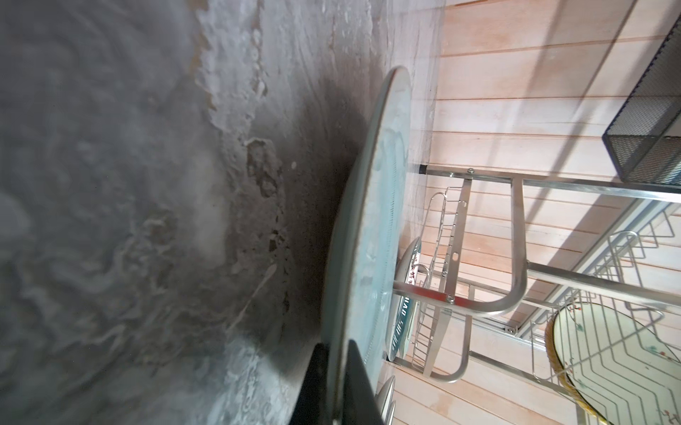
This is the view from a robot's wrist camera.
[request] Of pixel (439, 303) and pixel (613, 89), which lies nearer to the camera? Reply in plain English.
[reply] Between pixel (439, 303) and pixel (613, 89), the one that comes first in depth is pixel (439, 303).
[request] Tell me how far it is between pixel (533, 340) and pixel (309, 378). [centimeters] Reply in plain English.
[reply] Pixel (309, 378) lies at a distance from pixel (533, 340) of about 110.2 cm.
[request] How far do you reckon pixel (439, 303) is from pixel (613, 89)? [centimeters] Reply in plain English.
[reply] Measured point to point, pixel (439, 303) and pixel (613, 89) are 43.5 cm apart.
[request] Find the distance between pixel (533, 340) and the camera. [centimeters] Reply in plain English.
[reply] Along the camera's viewing axis, pixel (533, 340) is 83.8 cm out.
